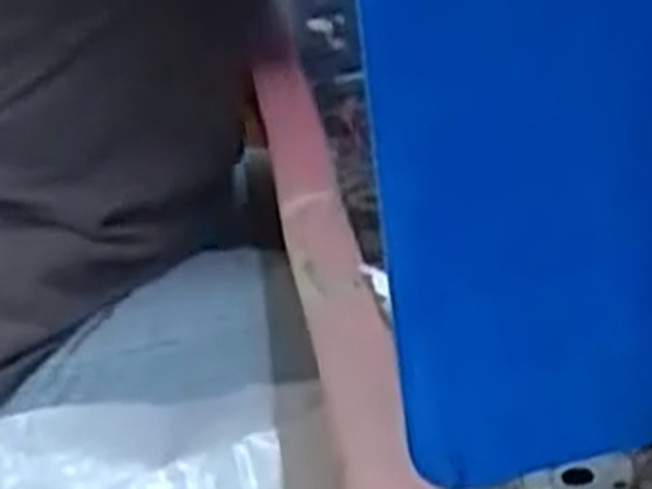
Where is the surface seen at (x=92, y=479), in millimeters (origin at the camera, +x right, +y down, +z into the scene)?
(-155, 158, 931)

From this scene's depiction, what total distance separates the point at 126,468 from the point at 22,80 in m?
0.264

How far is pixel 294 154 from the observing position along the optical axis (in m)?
0.802

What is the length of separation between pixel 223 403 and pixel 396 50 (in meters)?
0.581

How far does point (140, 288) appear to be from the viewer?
96.3 cm

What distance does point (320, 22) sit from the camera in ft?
3.208

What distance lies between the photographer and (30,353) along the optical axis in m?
0.949

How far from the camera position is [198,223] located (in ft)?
3.193

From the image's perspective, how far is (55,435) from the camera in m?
0.931

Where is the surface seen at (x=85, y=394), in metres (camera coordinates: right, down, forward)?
(-0.163, 0.103, 0.951)

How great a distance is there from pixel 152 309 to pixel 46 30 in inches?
8.74

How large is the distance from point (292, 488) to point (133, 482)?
0.389 ft

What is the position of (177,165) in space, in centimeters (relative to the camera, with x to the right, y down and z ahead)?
(-9.9, -5.3, 94.2)

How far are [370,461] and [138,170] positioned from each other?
327mm

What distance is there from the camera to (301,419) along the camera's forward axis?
896 millimetres

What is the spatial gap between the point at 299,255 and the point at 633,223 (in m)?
0.232

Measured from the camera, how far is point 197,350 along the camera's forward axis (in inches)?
38.11

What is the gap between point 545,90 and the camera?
1.340 ft
